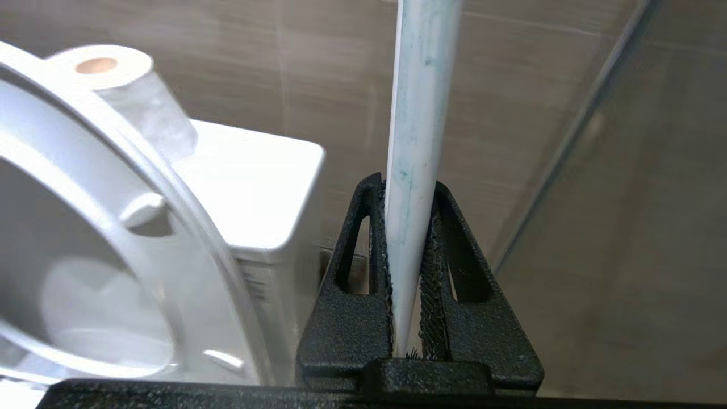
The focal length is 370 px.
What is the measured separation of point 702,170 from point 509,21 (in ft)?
1.002

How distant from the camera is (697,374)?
2.458 feet

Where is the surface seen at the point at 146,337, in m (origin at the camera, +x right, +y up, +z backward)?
(-0.262, -0.161, -0.431)

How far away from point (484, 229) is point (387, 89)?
0.276 meters

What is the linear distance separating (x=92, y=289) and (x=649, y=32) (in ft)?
2.068

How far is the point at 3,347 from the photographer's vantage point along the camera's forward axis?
472mm

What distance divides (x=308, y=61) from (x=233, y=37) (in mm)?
95

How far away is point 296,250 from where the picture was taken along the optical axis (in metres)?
0.355

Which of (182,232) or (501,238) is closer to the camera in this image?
(182,232)

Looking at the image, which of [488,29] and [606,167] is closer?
[488,29]

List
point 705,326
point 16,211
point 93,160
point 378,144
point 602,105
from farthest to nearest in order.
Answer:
point 705,326
point 378,144
point 602,105
point 16,211
point 93,160

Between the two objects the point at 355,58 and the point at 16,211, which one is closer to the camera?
the point at 16,211

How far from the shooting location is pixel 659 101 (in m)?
0.385

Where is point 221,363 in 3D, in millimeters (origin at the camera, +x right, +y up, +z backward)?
(-165, -184, -415)

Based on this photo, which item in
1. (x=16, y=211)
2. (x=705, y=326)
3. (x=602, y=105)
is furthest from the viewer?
(x=705, y=326)

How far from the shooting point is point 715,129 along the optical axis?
0.397m

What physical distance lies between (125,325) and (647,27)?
64.1 centimetres

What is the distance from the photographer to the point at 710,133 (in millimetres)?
400

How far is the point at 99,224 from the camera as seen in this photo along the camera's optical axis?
0.266m

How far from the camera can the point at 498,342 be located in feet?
0.237

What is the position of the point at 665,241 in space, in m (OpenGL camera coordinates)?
(0.438, -0.055, -0.523)

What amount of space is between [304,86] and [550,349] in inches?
29.26

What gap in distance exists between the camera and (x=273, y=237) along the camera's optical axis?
12.63 inches
